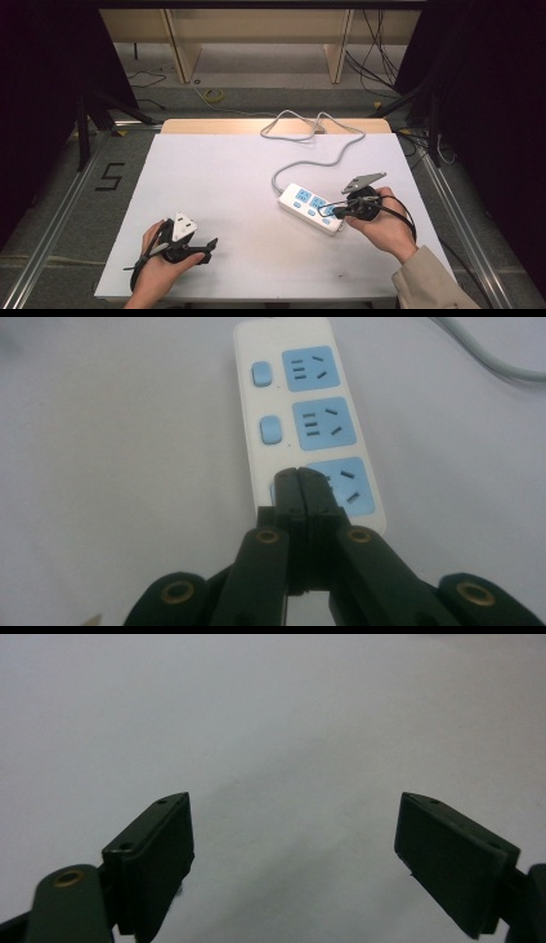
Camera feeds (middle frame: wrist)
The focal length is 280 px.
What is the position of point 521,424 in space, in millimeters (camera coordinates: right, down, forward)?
(182, -34, 203)

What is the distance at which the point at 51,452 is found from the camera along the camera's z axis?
0.20m

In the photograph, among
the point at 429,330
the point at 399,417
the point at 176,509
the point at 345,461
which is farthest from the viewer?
the point at 429,330

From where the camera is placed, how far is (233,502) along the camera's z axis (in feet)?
0.61

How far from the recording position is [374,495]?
157 mm

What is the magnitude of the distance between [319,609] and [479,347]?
237 millimetres

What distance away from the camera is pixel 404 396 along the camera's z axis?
0.21 metres

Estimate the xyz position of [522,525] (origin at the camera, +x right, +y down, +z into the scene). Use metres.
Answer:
(0.161, 0.035, 0.179)

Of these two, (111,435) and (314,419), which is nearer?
(314,419)

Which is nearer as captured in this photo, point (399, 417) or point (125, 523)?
point (125, 523)

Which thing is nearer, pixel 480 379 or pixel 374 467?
pixel 374 467

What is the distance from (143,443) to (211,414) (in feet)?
0.17

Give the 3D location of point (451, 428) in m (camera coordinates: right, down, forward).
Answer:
(0.130, -0.031, 0.203)

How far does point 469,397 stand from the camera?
21.1 cm

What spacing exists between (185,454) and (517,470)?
23.1 centimetres

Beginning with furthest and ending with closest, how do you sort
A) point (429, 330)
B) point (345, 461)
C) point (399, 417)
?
point (429, 330) → point (399, 417) → point (345, 461)

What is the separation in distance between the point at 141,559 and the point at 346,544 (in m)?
0.15

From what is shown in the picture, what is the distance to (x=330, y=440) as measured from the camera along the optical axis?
0.17 metres

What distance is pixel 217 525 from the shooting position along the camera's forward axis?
0.593ft

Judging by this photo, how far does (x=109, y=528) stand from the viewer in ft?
0.59

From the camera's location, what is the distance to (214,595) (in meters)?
0.06

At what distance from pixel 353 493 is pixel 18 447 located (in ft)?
0.77

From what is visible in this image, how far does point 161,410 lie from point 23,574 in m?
0.14
